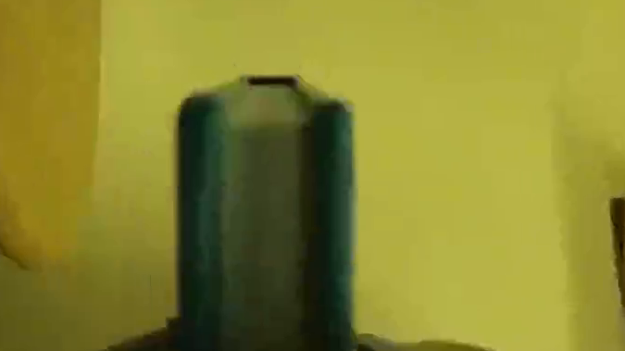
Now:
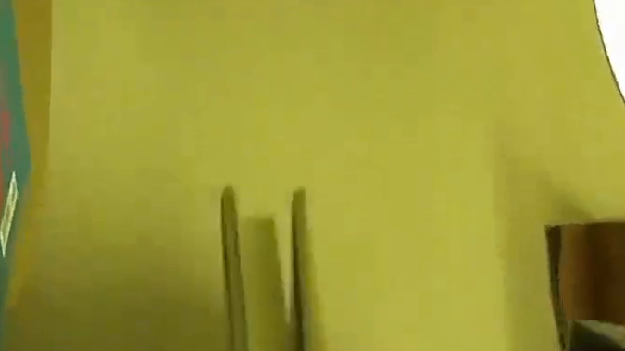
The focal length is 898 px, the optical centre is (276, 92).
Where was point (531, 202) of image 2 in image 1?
[594, 173]
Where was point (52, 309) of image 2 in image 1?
[103, 286]
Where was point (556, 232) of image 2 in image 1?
[621, 205]
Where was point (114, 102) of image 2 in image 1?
[162, 74]
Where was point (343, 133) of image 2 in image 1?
[398, 103]
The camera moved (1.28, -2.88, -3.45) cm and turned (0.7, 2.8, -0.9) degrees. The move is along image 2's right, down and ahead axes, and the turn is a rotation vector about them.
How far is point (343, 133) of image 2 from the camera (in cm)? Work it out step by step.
Match in image 1: (398, 103)
Lens distortion: small
Corrected for the turn = (398, 103) rotated by (-0.7, -2.8, 0.9) degrees = (353, 115)
Parallax in y = 115 - 133 = -18 px
Pixels from centre = 115 - 92 = 23 px
Depth = (focal length * move down - pixels from centre * move ahead) / parallax = (898 * (-2.88) - 23 * (-3.45)) / (-18) = (-2586.24 - (-79.35)) / (-18) = -2506.89 / (-18) = 139.3 cm
